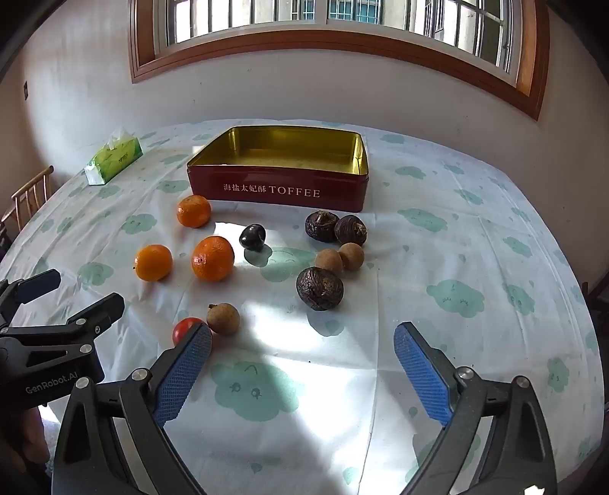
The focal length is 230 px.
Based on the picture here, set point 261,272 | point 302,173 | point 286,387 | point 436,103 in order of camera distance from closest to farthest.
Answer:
point 286,387, point 261,272, point 302,173, point 436,103

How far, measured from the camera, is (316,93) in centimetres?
58.3

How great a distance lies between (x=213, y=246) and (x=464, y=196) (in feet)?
1.329

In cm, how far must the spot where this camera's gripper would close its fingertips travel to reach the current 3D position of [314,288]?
4.5

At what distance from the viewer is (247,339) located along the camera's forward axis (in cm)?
17.0

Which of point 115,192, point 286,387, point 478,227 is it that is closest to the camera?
point 286,387

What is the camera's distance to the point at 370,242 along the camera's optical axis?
0.802 ft

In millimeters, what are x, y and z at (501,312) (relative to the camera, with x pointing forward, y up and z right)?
(181, -58, 215)

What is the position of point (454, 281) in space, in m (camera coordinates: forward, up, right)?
(0.210, -0.024, 0.159)

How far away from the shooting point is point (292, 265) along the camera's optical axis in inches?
8.70

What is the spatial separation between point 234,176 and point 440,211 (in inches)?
11.20

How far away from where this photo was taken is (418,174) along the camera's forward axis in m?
0.371

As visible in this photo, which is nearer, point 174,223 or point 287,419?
point 287,419

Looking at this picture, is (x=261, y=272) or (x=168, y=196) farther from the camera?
(x=168, y=196)

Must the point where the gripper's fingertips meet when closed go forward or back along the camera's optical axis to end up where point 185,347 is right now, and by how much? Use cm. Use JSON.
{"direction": "back", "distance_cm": 4.3}

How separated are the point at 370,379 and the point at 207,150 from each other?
1.189ft

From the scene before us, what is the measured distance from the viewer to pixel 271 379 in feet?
0.493

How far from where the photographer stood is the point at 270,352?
16.4 centimetres

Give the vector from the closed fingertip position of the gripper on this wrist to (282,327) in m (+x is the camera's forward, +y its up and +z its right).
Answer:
(0.049, -0.017, -0.017)

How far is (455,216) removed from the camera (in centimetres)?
28.9

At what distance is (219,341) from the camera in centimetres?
16.7

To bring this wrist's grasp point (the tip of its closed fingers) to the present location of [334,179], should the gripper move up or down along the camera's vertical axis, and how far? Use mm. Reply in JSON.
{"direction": "up", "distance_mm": 125}

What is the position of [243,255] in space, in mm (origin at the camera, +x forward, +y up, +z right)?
(228, 3, -59)

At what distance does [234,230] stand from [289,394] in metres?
0.178

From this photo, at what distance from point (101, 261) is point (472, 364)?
16.41 inches

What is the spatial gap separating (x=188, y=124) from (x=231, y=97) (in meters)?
0.181

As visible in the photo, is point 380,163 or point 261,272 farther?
point 380,163
